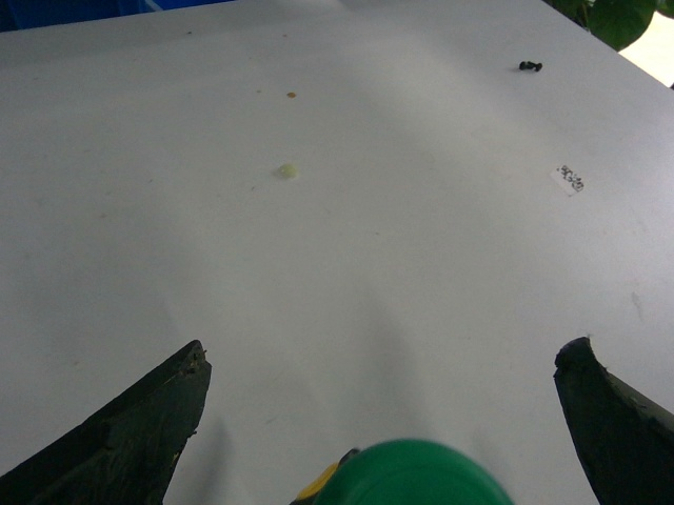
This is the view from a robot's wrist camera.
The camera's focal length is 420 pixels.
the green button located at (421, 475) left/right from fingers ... right by 0.2 inches
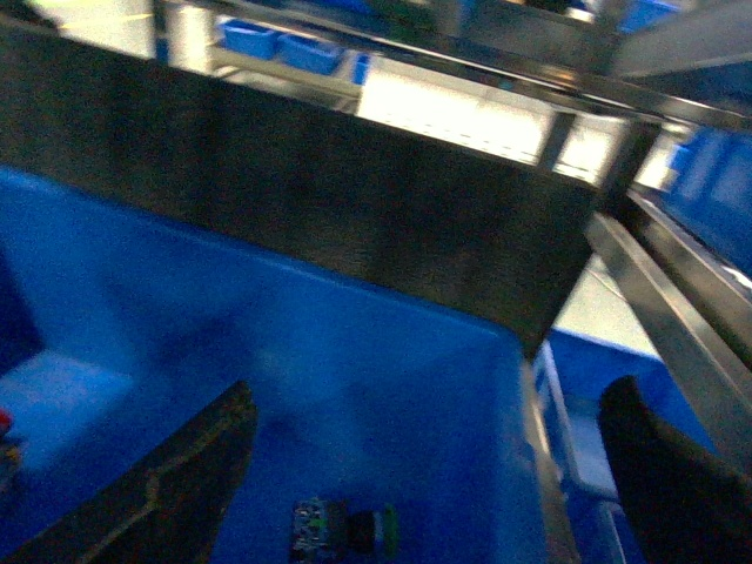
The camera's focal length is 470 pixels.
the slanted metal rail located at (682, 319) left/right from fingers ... right by 8.9 inches
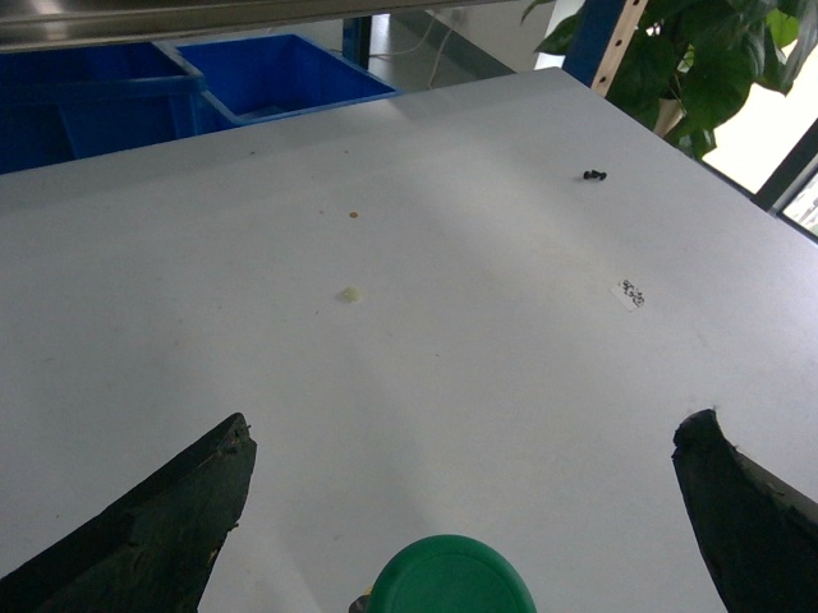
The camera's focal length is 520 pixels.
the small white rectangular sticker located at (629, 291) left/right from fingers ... right by 5.5 inches
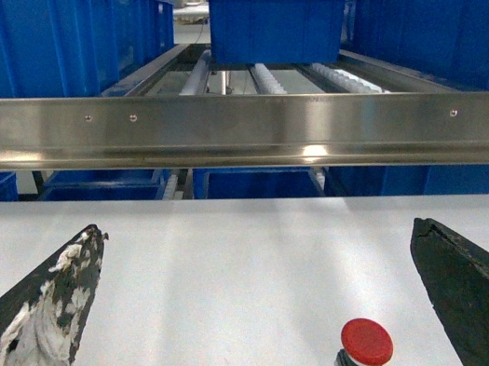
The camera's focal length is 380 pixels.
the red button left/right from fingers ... right by 3.8 inches
